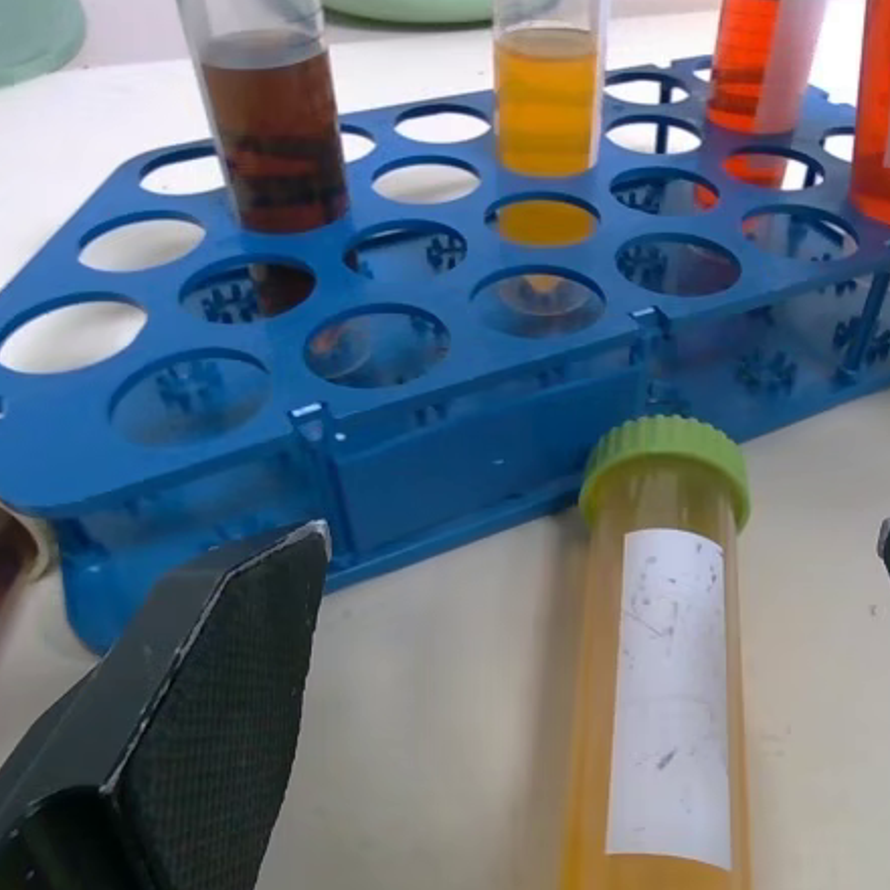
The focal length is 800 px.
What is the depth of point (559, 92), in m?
0.20
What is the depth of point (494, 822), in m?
0.13
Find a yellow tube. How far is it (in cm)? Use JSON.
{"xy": [642, 858], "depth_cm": 10.4}
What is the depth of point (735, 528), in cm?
15.3
